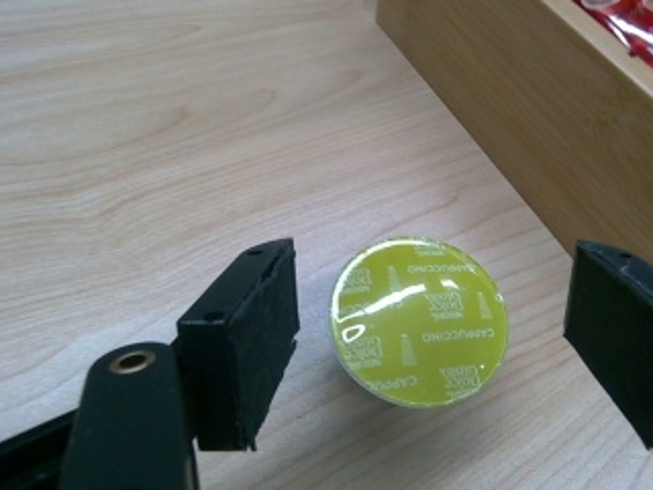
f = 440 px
### Camera-to-yellow-green lid @ x=417, y=315 range?
Close to 5.0 inches.

### i wonder if the yellow-green lid @ x=417, y=315 is wider than 1 inch
Return a boolean.
True

